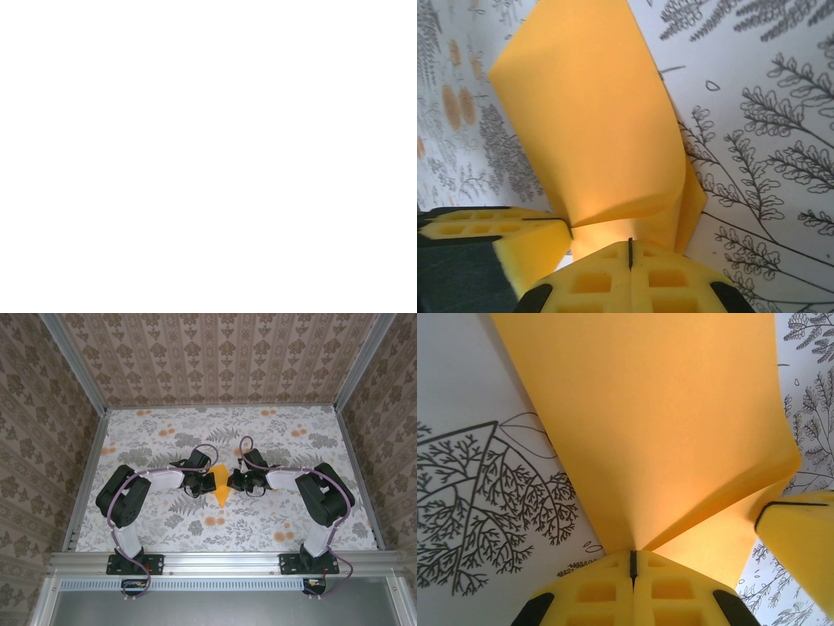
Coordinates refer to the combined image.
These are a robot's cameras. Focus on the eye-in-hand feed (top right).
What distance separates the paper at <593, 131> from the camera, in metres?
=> 0.108 m.
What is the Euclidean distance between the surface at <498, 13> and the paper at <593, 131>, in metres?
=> 0.092 m.
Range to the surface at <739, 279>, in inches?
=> 3.2 in.
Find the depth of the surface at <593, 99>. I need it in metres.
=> 0.103 m.
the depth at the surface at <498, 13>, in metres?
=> 0.137 m.
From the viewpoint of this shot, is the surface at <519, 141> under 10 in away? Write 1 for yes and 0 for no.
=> 1
